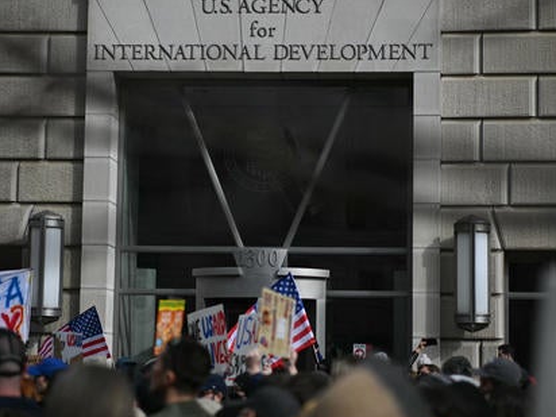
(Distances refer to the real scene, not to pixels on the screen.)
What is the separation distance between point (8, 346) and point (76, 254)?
11.6 m

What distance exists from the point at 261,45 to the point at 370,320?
3793mm

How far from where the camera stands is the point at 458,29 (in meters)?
18.1

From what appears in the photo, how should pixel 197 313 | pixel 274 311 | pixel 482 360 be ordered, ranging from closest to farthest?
1. pixel 274 311
2. pixel 197 313
3. pixel 482 360

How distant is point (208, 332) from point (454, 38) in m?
5.98

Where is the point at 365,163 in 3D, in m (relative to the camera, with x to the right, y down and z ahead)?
(1.13, -0.58, 18.61)

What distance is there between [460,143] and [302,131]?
2126 mm

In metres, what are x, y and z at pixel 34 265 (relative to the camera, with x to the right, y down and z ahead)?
(-3.04, 0.71, 17.84)

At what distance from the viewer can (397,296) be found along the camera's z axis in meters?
18.4

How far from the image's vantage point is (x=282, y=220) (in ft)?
60.9

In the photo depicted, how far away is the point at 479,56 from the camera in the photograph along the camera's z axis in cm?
1804

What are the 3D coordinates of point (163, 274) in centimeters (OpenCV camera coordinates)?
(-150, 87, 1875)

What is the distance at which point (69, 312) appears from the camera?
18.0 m

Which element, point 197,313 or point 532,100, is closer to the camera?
point 197,313

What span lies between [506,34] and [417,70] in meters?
1.20

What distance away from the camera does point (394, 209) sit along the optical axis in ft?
60.9

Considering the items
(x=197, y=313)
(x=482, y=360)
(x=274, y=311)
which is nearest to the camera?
(x=274, y=311)

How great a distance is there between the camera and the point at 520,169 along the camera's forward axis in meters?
17.8

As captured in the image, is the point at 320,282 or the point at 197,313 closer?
the point at 197,313

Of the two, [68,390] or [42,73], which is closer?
[68,390]

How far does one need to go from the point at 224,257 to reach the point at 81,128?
8.13 ft

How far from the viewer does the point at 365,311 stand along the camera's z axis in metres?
18.4

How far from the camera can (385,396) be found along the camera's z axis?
462 centimetres
